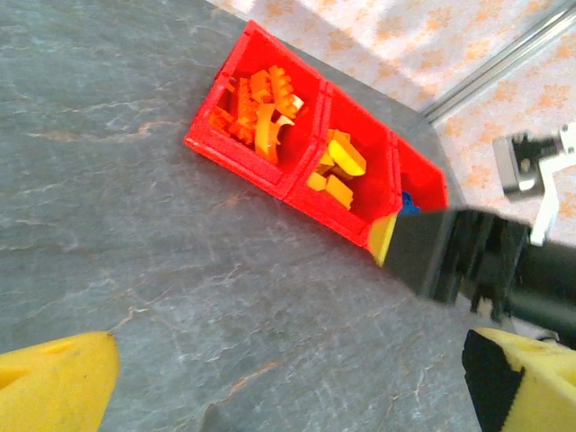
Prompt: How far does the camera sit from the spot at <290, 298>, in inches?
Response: 14.5 in

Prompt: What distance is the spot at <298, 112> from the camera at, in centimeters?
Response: 44.6 cm

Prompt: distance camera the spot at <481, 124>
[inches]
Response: 31.2 in

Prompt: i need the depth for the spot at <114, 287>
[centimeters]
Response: 27.3 cm

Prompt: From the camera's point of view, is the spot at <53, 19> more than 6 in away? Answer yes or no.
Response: yes

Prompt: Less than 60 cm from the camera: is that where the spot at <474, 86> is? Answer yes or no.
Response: no

